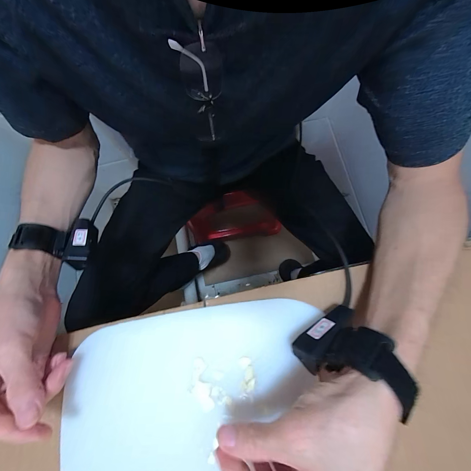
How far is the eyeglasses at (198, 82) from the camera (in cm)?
26.3
